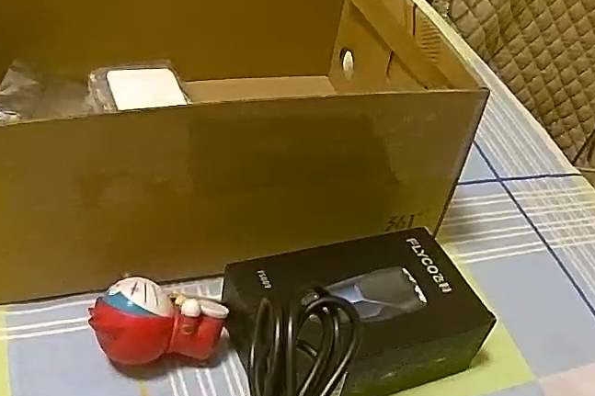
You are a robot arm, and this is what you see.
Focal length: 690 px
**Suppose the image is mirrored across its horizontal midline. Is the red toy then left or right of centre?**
left

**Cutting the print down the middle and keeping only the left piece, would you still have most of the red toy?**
yes

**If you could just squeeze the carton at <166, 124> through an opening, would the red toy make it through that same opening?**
yes

